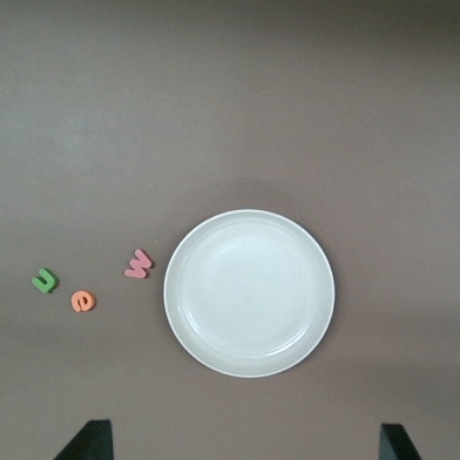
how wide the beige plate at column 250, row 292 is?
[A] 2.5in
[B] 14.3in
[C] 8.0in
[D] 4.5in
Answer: C
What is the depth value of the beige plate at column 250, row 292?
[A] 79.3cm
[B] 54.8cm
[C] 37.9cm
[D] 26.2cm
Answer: B
